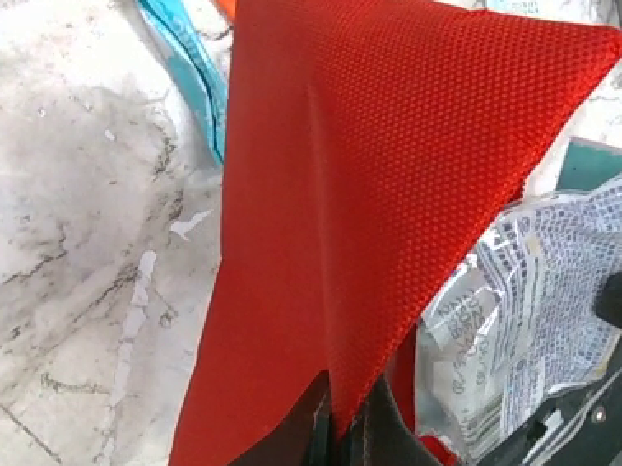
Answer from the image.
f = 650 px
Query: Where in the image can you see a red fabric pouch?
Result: column 372, row 149
